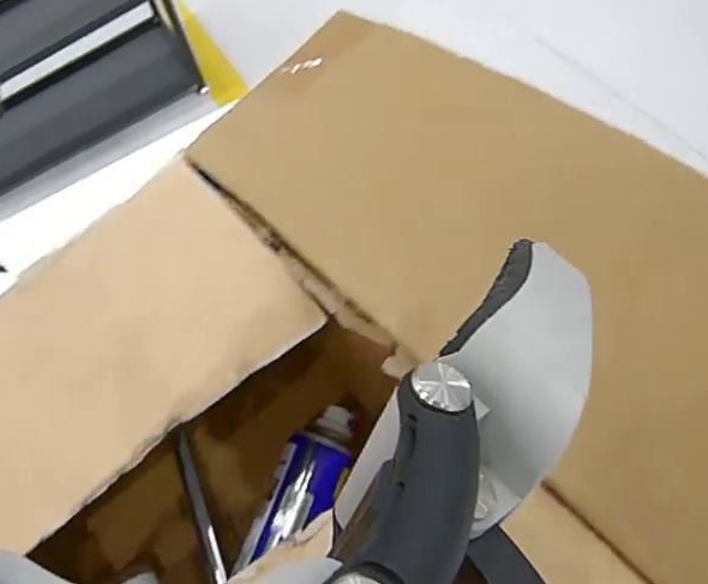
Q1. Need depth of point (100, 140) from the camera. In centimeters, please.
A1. Roughly 147.9 cm.

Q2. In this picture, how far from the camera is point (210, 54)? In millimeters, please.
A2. Somewhere near 1589 mm.

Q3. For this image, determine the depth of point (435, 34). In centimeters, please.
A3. That's 148.1 cm.

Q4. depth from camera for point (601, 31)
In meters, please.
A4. It's 1.407 m away.

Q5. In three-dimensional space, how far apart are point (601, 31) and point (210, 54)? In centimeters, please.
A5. 99.0 cm or so.

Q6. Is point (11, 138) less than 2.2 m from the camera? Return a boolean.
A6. True

